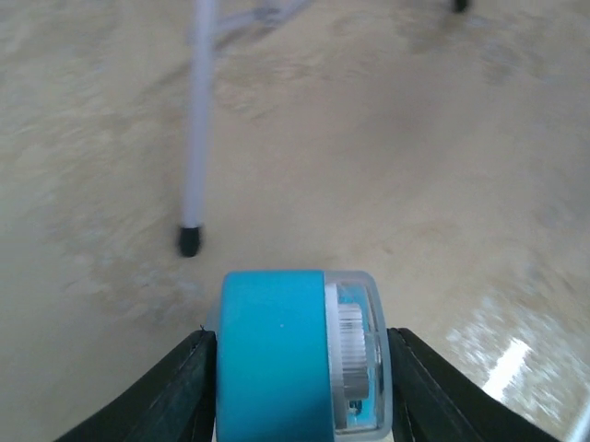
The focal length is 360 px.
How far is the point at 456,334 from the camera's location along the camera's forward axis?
0.270 m

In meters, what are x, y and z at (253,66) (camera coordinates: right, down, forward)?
(-0.044, -0.161, 0.371)

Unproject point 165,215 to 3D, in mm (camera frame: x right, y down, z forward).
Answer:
(-111, -5, 305)

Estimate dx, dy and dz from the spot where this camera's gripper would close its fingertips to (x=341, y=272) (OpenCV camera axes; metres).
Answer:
(0.035, 0.006, 0.192)

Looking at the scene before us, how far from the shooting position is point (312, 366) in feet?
0.260

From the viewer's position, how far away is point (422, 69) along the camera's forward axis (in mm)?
372

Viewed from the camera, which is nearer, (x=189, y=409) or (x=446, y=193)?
(x=189, y=409)

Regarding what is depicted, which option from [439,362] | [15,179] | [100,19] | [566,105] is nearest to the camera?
[439,362]

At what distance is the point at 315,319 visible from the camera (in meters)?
0.084

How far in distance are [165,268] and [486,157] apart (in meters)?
0.300

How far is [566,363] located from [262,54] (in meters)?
0.384

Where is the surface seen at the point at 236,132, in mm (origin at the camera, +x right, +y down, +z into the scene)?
(-56, -85, 339)

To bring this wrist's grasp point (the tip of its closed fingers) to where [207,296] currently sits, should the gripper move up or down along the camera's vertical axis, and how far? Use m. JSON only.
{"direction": "down", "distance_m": 0.023}

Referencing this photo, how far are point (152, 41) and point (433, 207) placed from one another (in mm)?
336

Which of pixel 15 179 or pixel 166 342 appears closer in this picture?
pixel 166 342

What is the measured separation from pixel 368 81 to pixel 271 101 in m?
0.101

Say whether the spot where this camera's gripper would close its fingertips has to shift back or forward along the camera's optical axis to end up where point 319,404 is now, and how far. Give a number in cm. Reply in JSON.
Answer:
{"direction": "back", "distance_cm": 1.8}

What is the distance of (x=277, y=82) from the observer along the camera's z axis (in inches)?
14.29

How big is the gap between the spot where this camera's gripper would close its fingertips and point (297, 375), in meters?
0.017

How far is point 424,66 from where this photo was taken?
373 mm

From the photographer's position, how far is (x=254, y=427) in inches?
3.02

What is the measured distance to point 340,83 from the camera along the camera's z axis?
0.363m

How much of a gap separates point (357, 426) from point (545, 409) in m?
0.249

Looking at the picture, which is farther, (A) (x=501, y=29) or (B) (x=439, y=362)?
(A) (x=501, y=29)

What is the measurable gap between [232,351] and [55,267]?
0.273 m

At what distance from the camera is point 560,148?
0.336m

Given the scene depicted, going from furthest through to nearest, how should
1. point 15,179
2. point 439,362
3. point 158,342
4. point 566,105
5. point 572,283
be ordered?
point 566,105 → point 15,179 → point 572,283 → point 158,342 → point 439,362
